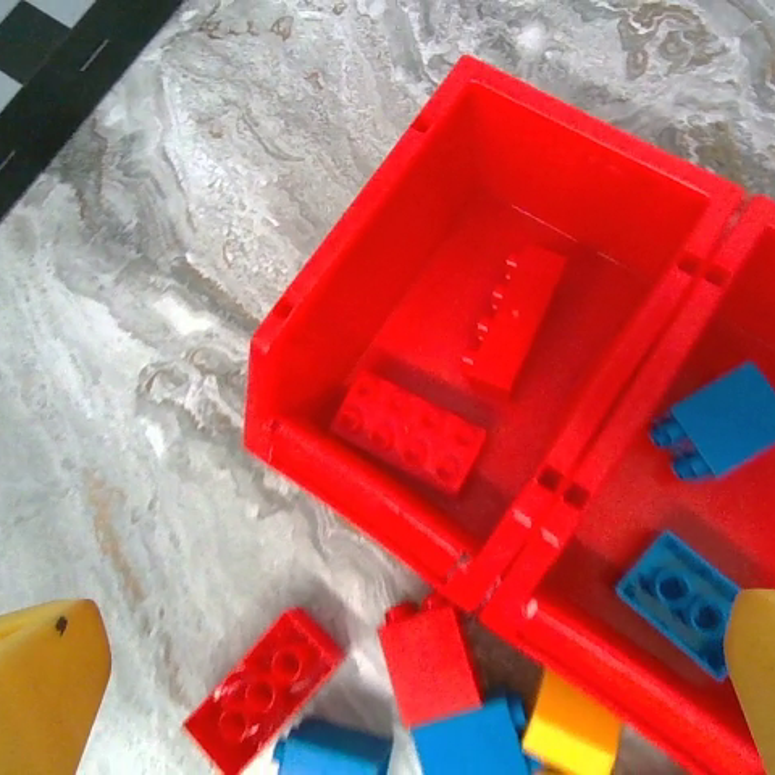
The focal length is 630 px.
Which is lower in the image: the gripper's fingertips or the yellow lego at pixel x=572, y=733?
The yellow lego at pixel x=572, y=733

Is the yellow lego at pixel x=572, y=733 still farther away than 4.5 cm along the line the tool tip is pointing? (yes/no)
Yes

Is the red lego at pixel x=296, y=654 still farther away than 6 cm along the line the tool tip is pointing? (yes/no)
Yes

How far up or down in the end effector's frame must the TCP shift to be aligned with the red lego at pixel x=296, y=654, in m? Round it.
Down 0.14 m

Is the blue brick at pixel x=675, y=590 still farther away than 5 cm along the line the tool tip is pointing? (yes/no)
Yes

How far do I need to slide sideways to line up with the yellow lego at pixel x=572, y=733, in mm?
Right 58 mm

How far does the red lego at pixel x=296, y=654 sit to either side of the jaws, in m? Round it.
Left 0.05 m

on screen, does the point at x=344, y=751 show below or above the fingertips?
Below

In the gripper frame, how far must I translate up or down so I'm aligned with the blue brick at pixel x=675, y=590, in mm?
Down 103 mm

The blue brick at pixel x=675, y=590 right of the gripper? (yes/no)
Yes

